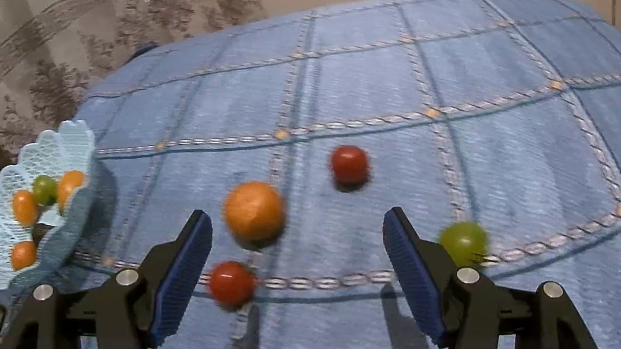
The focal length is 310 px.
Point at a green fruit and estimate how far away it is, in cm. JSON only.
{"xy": [463, 241], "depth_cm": 13.6}
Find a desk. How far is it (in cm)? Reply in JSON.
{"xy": [478, 61], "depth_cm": 26.6}
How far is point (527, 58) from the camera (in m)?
0.24
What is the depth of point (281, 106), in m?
0.30
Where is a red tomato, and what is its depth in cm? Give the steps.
Position in the image: (350, 163)
Opposite edges: (349, 145), (349, 185)
Size in the image = 185 - 145 = 40 px
Actual size ≈ 2.7 cm
Distance from the camera = focal length × actual size / size in the image = 310 × 2.7 / 40 = 20.9 cm
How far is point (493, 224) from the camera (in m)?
0.16
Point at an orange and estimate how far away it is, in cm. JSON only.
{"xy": [254, 210], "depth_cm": 18.4}
